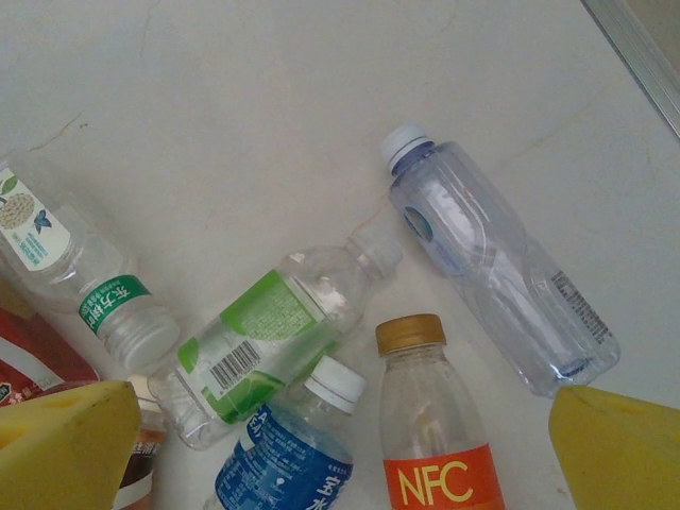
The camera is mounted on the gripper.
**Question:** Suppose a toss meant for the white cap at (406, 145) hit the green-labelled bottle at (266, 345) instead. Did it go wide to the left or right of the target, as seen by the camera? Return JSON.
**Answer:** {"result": "left"}

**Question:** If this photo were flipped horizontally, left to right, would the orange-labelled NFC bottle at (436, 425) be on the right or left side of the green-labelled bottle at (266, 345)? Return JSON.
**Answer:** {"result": "left"}

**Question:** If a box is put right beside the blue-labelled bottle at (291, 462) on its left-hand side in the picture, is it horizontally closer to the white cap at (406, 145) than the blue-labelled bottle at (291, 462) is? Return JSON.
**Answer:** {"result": "no"}

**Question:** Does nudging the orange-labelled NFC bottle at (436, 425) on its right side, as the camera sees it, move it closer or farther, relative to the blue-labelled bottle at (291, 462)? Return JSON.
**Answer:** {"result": "closer"}

